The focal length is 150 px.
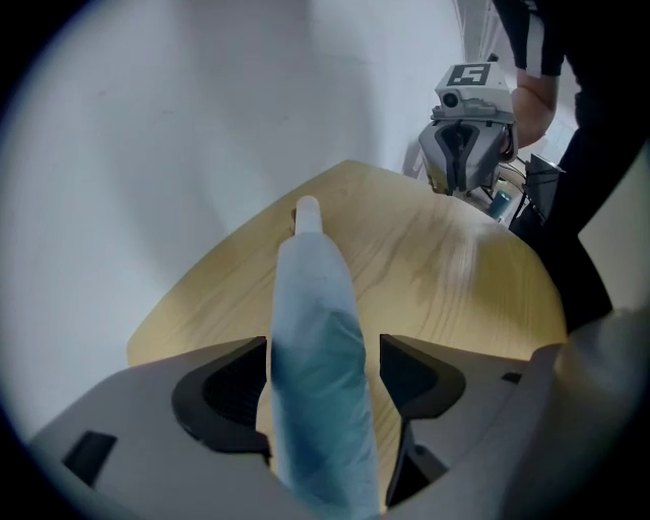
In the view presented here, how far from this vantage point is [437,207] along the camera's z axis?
0.235 m

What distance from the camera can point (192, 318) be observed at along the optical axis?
14.9 centimetres

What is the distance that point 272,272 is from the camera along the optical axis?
182 millimetres

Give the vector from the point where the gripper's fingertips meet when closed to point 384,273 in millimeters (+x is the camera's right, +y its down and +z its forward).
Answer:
(60, -38, 58)

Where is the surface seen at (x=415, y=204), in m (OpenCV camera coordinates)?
(0.161, -0.099, 0.240)

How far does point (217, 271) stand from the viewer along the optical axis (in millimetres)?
187

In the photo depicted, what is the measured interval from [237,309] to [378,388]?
0.163 m

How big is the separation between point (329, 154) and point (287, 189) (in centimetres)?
13.3

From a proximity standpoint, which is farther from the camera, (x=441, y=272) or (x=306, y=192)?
(x=306, y=192)

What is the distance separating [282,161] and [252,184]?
68 millimetres

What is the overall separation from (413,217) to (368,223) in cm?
8.0

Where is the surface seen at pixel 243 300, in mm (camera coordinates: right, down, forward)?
(-94, 46, 163)

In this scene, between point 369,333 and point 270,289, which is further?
point 270,289

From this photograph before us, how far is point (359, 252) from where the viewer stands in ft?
0.614

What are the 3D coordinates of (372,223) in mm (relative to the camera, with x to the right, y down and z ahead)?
(70, -54, 217)

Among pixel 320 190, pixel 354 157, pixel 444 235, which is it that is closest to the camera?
pixel 444 235

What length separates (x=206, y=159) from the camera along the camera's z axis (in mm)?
144

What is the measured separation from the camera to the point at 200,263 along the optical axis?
0.642ft

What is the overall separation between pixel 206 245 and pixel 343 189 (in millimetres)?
252

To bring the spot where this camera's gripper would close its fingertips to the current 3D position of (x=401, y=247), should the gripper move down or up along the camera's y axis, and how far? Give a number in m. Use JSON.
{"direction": "up", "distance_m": 0.071}

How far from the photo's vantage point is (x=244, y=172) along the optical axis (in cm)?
19.4

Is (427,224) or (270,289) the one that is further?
(427,224)

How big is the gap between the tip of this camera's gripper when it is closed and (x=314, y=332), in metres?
0.024

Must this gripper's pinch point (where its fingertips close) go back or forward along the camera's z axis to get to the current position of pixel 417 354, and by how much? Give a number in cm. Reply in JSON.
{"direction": "back", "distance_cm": 5.5}

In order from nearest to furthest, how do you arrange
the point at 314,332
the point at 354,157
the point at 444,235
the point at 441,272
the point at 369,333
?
the point at 314,332 → the point at 369,333 → the point at 441,272 → the point at 444,235 → the point at 354,157

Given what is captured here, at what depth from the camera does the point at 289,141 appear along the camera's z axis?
0.221 m

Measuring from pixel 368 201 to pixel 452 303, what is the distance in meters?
0.196
